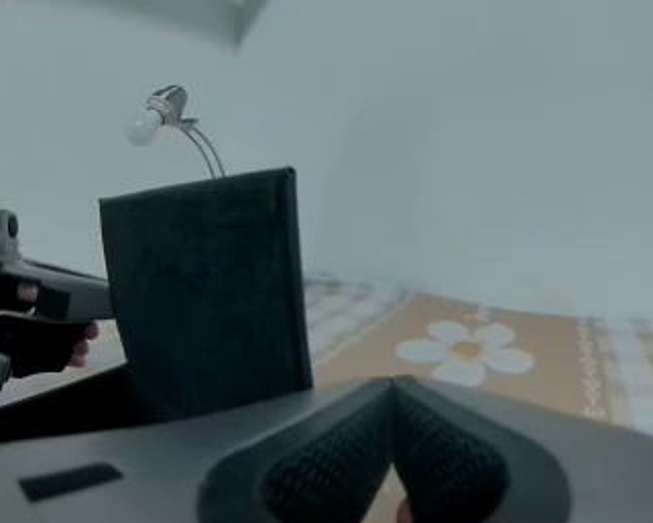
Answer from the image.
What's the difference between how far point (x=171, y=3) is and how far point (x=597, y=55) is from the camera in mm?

366 mm.

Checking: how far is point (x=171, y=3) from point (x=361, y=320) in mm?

965 mm.

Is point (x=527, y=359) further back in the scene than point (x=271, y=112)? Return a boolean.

False

